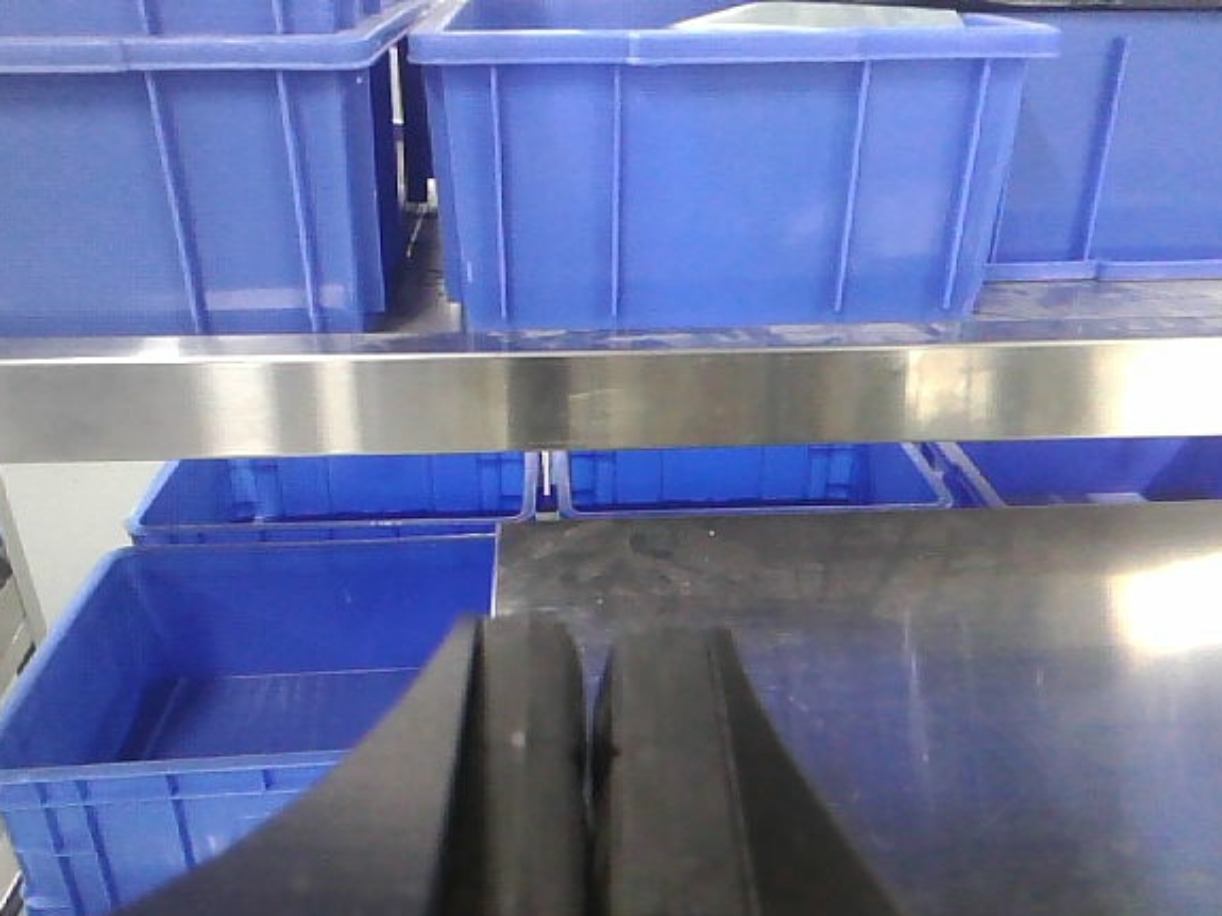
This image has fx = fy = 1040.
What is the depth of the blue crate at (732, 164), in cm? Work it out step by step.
Actual span ~ 32.0 cm
Opposite edges: (436, 164), (1004, 164)
Span in pixels = 1004 - 436 = 568 px
Depth = focal length * actual span / span in pixels = 1040 * 32.0 / 568 = 58.6 cm
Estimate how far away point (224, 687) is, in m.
1.12
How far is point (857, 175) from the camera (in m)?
0.59
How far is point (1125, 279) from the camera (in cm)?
71.8
